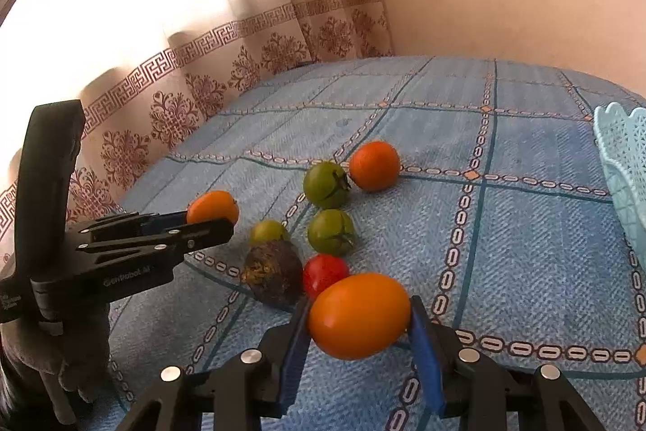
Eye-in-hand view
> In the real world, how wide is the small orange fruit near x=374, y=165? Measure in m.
0.038 m
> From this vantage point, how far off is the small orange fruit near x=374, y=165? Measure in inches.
7.5 in
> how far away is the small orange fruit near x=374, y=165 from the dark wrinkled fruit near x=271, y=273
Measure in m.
0.102 m
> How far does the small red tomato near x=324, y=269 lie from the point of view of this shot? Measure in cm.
14.5 cm
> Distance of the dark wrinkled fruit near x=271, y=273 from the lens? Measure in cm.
14.4 cm
